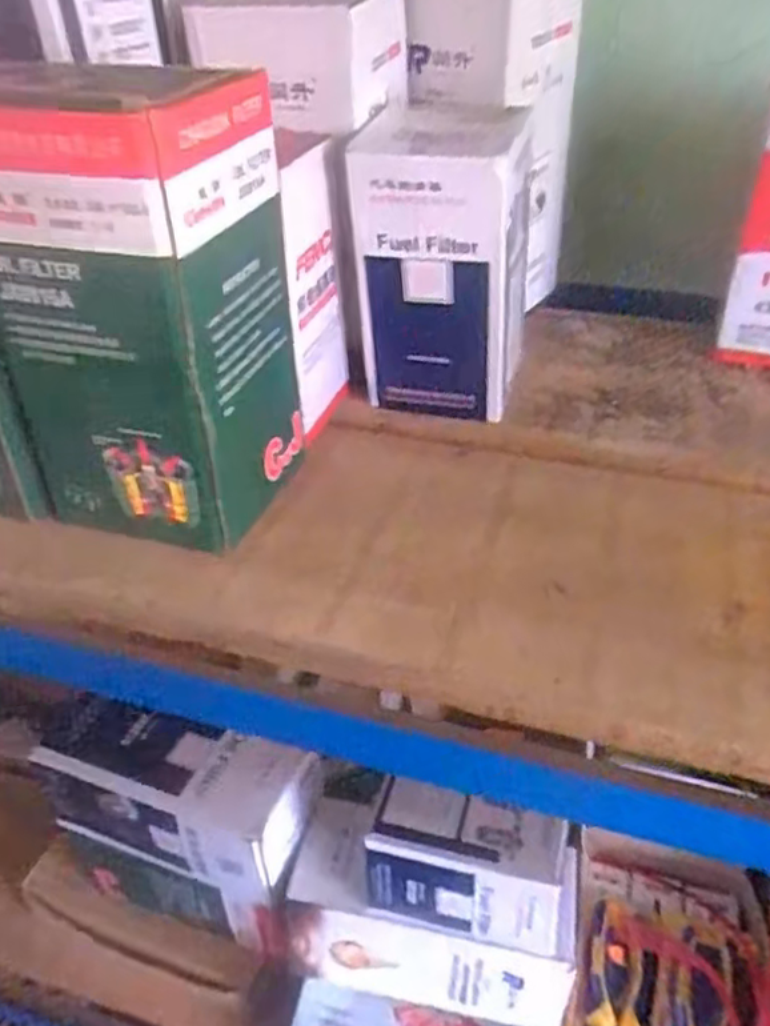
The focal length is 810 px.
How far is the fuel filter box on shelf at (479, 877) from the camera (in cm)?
57.2
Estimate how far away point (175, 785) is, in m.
0.62
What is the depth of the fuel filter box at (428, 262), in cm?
48.6
